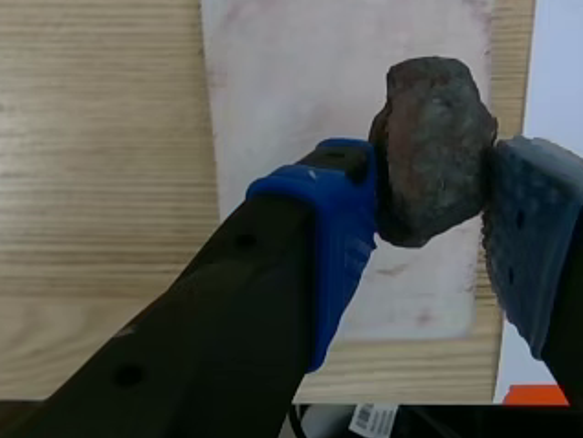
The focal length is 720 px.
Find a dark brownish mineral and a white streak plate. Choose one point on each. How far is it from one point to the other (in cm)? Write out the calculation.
Dark brownish mineral: at (433, 134), depth ≈ 12.6 cm
White streak plate: at (308, 35), depth ≈ 15.1 cm
Gap across the image ≈ 3.2 cm
Depth gap = 15.1 − 12.6 = 2.5 cm
Total distance = √(gap across the image² + depth gap²) = √(3.2² + 2.5²) = 4.1 cm
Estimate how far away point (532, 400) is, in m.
0.20
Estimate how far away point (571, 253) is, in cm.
11.0
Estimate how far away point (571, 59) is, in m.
0.17
